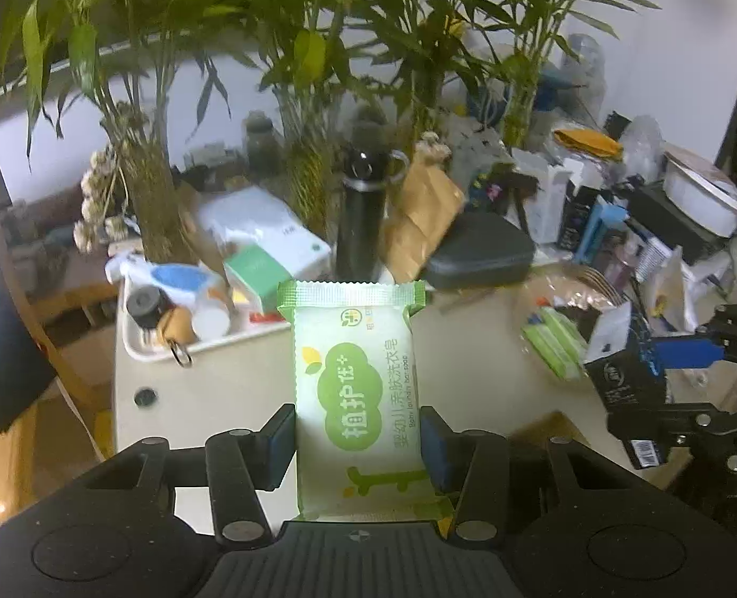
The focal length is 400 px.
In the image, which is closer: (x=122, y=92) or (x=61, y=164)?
(x=122, y=92)

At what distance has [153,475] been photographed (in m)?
0.073

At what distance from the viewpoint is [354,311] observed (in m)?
0.163

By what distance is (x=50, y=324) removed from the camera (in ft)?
2.556

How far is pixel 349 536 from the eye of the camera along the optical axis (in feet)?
0.192

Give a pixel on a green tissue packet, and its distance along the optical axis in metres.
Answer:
(556, 344), 0.542 metres

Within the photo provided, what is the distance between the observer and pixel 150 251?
58.0cm

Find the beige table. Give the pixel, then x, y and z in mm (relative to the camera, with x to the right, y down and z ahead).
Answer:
[256, 384], at (-146, 111, 491)

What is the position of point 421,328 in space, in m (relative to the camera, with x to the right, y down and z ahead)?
(0.080, 0.045, 0.592)

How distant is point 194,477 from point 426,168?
0.584 meters

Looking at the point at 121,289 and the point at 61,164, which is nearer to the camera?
the point at 121,289

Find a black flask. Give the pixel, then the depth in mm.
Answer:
(362, 220), 537 mm

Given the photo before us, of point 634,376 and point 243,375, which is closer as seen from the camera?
point 634,376

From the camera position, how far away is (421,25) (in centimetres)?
55.9

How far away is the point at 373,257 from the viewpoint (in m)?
0.594

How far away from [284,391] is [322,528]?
44.6cm

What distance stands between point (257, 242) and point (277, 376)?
19.7 cm

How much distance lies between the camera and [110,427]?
0.792 m

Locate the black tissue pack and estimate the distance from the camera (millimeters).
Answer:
[622,374], 145 millimeters

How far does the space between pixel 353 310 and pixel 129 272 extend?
568mm

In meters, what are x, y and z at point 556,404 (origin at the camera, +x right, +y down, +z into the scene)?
(0.271, 0.147, 0.504)

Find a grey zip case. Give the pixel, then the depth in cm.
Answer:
(479, 257), 59.9 cm
